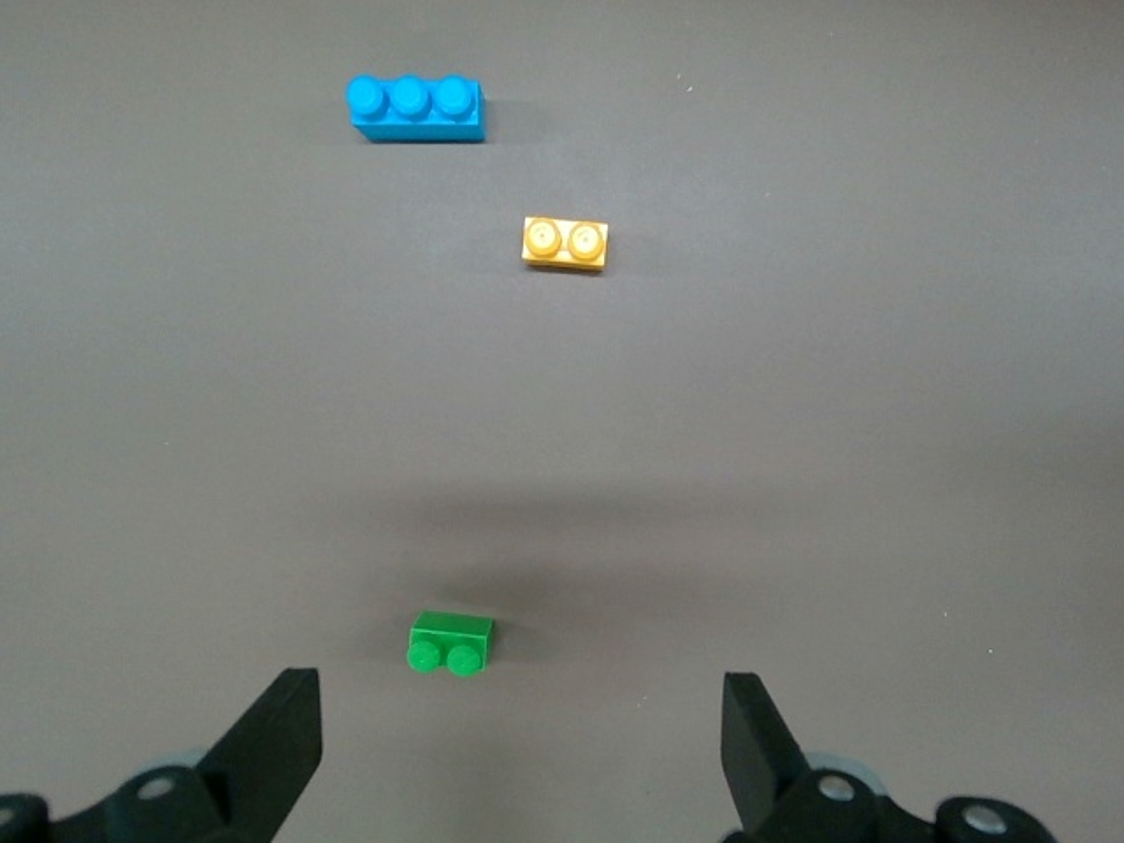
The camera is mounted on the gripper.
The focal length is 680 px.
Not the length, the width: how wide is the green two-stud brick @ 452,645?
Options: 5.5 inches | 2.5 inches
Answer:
2.5 inches
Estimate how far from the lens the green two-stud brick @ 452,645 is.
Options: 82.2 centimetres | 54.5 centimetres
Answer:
54.5 centimetres
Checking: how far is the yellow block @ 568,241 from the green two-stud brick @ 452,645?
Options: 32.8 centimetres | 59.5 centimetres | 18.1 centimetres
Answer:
32.8 centimetres
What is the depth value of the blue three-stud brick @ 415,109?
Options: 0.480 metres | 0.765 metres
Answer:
0.480 metres
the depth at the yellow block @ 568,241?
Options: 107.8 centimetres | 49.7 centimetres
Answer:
49.7 centimetres
